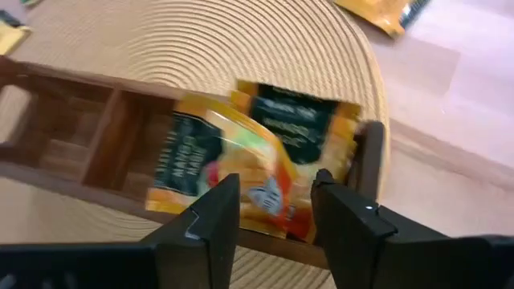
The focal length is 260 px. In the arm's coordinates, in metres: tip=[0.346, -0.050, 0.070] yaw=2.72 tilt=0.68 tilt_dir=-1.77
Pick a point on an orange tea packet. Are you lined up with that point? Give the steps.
Orange tea packet: pixel (220, 144)
Spot straight below the gripper: (283, 192)
Error right in the picture: about -0.027 m
Error up in the picture: about 0.021 m
Picture right, in the arm's axes = (cos(yaw), sin(yaw)) = (cos(2.72), sin(2.72)) = (-0.912, 0.409)
Picture up, in the arm's axes = (-sin(yaw), cos(yaw)) = (-0.409, -0.912)
Move = error right * picture right + error up * picture up = -0.027 * (-0.912, 0.409) + 0.021 * (-0.409, -0.912) = (0.016, -0.030) m
Goal = tip + move = (0.346, -0.050) + (0.016, -0.030) = (0.362, -0.080) m
Distance to move = sqrt(0.016^2 + (-0.030)^2) = 0.034 m
Lined up (within 0.02 m)? 0.034 >= 0.02, so no
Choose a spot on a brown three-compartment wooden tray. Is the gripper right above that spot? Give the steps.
Brown three-compartment wooden tray: pixel (113, 140)
Spot straight below the gripper: (283, 192)
Error right in the picture: about -0.114 m
Error up in the picture: about 0.040 m
Picture right, in the arm's axes = (cos(yaw), sin(yaw)) = (cos(2.72), sin(2.72)) = (-0.912, 0.409)
Picture up, in the arm's axes = (-sin(yaw), cos(yaw)) = (-0.409, -0.912)
Move = error right * picture right + error up * picture up = -0.114 * (-0.912, 0.409) + 0.040 * (-0.409, -0.912) = (0.088, -0.083) m
Goal = tip + move = (0.346, -0.050) + (0.088, -0.083) = (0.434, -0.133) m
Distance to move = sqrt(0.088^2 + (-0.083)^2) = 0.121 m
Lined up (within 0.02 m)? 0.121 >= 0.02, so no
